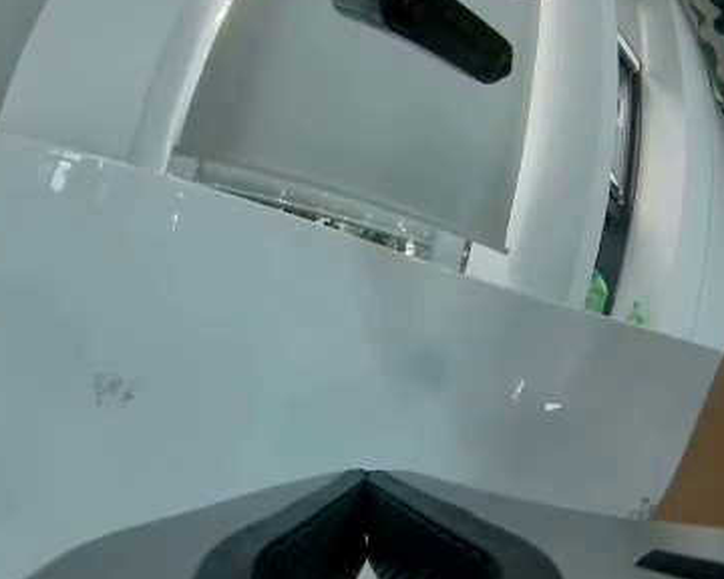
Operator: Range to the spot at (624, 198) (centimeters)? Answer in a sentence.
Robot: The estimated depth of the spot at (624, 198) from the camera is 111.5 cm.
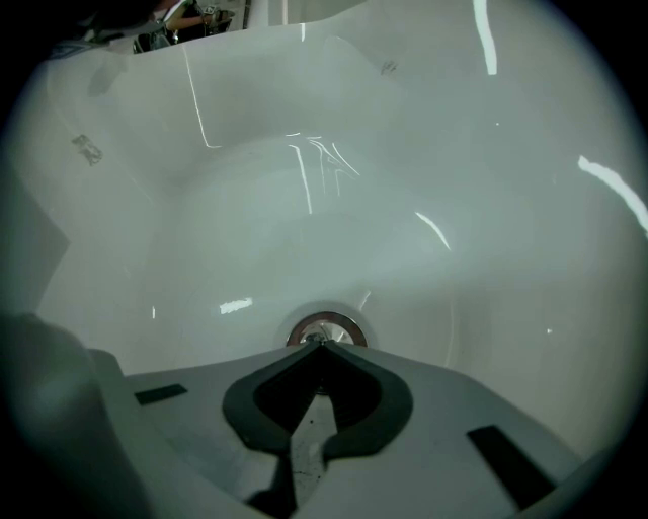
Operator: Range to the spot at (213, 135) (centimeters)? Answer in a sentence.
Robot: The estimated depth of the spot at (213, 135) from the camera is 31.7 cm.
